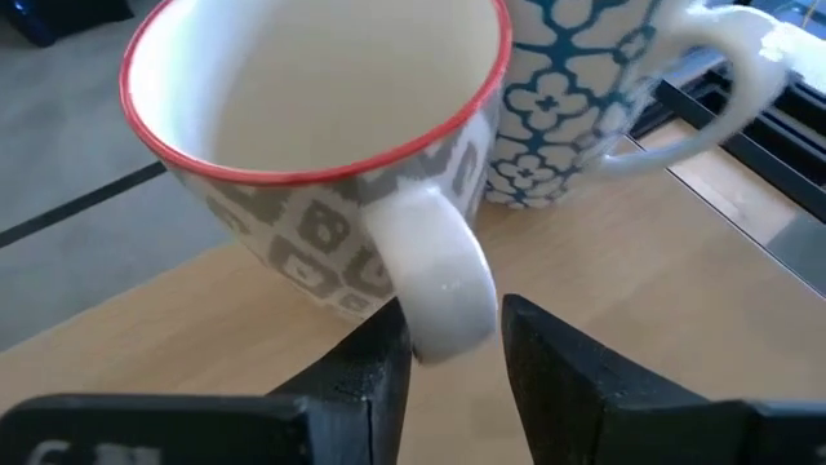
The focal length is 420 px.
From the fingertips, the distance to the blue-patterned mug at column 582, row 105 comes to 0.08 metres.
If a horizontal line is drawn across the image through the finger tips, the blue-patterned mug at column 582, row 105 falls above it.
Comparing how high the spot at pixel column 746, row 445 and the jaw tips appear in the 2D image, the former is lower.
